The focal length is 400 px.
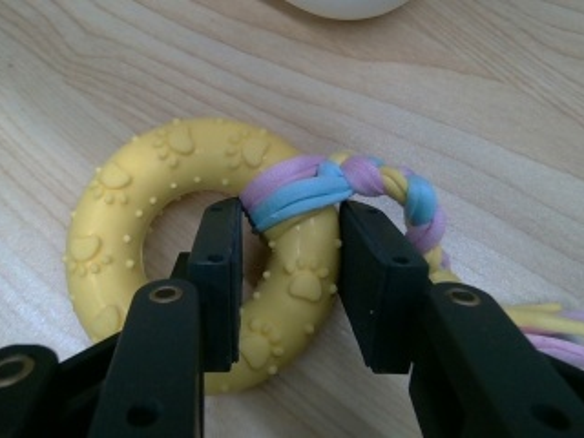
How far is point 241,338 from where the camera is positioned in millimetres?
84

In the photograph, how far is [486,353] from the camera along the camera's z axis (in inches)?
2.29

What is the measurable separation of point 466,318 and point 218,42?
11.3 centimetres

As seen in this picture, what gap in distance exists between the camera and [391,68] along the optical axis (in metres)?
0.134

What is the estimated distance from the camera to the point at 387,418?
0.107 metres

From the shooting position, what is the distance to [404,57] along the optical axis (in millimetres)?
135

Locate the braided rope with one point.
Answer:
(338,187)

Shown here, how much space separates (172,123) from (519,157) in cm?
10.6

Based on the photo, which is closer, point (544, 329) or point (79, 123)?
point (544, 329)

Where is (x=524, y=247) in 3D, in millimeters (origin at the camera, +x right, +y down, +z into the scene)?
(68, 8, 123)

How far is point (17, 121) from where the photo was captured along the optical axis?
0.389 feet

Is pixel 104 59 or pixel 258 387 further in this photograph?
pixel 104 59

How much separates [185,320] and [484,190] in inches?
4.04

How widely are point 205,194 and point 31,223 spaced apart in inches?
2.12

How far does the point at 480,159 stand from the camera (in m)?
0.129

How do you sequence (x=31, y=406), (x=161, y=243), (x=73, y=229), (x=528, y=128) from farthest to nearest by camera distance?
(x=528, y=128)
(x=161, y=243)
(x=73, y=229)
(x=31, y=406)

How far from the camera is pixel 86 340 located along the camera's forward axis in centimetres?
10.5

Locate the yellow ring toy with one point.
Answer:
(174, 247)

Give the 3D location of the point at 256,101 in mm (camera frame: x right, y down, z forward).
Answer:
(-12, -38, 127)
